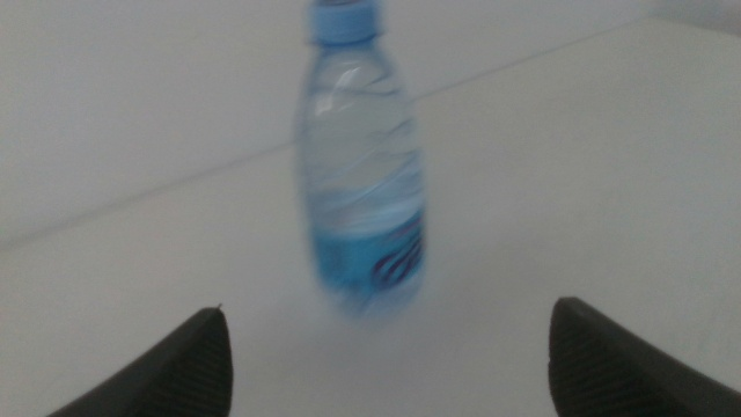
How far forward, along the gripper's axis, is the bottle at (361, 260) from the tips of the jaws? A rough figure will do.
The bottle at (361, 260): 15cm.
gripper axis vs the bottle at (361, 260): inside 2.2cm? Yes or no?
No
